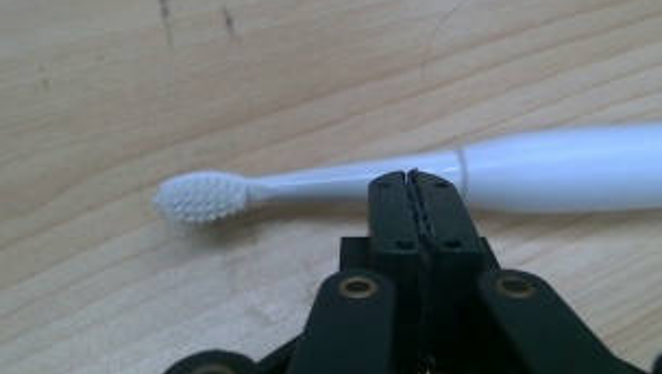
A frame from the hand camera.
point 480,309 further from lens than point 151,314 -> no
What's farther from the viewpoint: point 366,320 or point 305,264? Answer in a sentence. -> Of the pair point 366,320 and point 305,264, the one farther out is point 305,264.
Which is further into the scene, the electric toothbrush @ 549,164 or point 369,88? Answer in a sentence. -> In terms of distance to the camera, between the electric toothbrush @ 549,164 and point 369,88 the larger belongs to point 369,88.
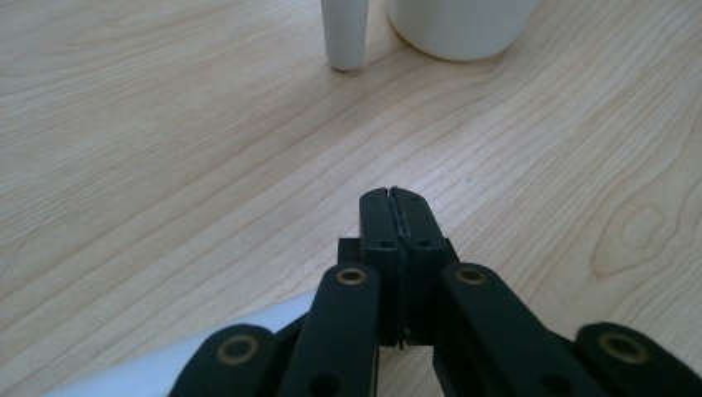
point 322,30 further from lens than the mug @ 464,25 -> yes
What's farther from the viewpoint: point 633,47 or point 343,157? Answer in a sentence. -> Of the pair point 633,47 and point 343,157, the one farther out is point 633,47.
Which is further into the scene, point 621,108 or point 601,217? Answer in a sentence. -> In terms of distance to the camera, between point 621,108 and point 601,217 the larger belongs to point 621,108.
